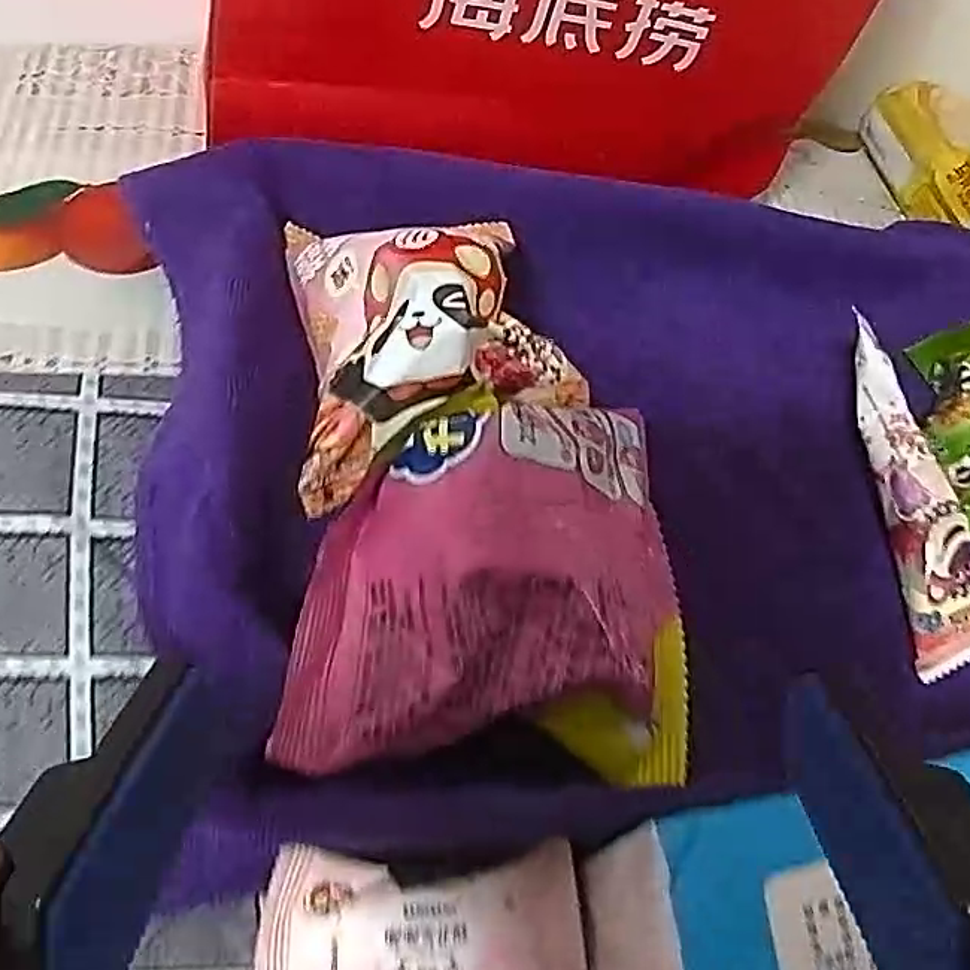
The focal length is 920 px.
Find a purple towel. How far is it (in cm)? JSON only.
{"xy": [705, 317], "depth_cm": 32.9}
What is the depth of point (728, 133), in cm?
32.4
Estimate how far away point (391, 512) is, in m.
0.196
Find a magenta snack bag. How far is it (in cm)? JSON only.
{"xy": [497, 572], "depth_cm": 18.8}
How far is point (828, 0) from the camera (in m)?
0.278
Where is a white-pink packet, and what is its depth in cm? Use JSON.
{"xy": [364, 963], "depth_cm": 17.0}
